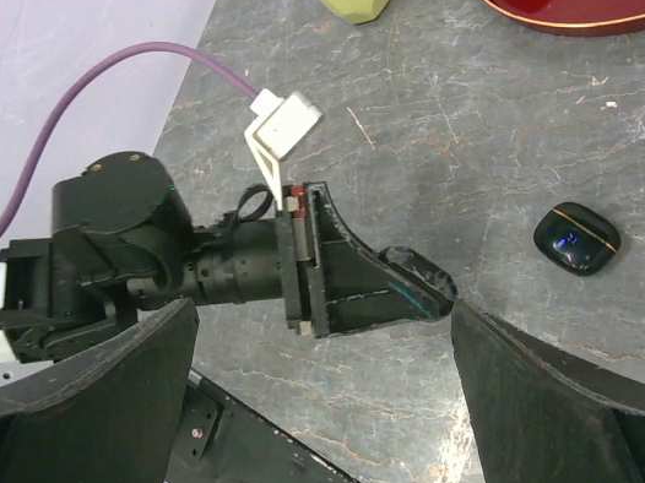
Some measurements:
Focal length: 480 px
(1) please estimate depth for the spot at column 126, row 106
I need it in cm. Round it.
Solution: 77 cm.
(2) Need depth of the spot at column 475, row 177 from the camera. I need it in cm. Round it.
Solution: 41 cm.
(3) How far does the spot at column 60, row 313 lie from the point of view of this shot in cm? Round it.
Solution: 29 cm.
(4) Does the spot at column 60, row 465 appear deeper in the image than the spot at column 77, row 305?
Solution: No.
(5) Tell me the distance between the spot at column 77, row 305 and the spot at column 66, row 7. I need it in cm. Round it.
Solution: 57 cm.
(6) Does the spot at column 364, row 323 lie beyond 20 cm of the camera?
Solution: Yes.
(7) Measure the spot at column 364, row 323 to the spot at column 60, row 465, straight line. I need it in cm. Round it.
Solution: 26 cm.
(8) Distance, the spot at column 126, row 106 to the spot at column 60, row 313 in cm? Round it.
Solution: 56 cm.
